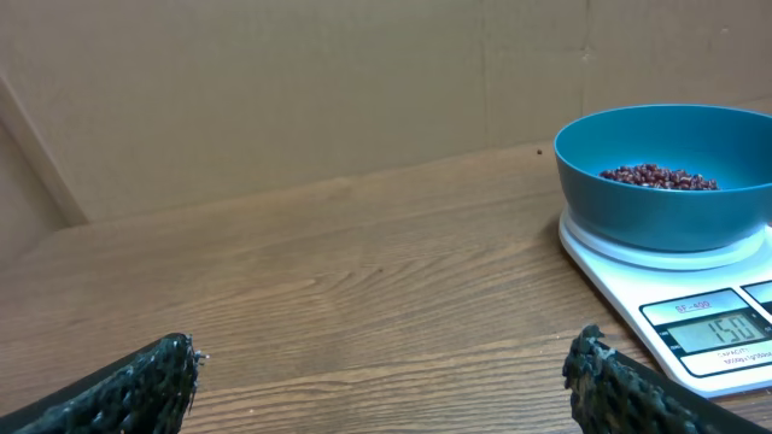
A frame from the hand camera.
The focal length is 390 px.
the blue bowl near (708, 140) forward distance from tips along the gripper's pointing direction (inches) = 11
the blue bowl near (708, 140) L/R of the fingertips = right
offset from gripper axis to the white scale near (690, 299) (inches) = right by 8, down by 4
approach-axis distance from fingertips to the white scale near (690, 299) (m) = 0.15
